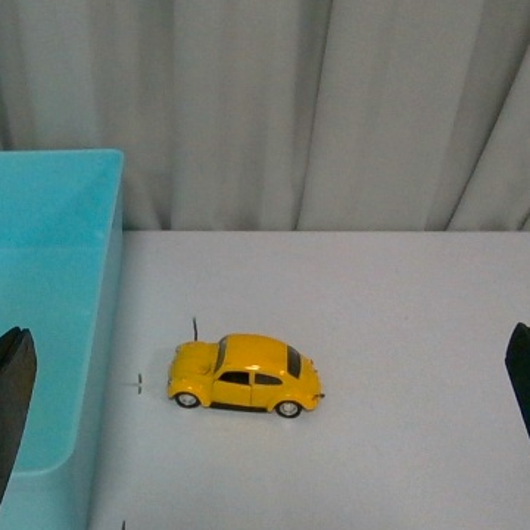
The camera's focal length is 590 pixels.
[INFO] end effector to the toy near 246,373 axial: 204 mm.
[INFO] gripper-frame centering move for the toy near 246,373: Right by 17 mm, down by 218 mm.
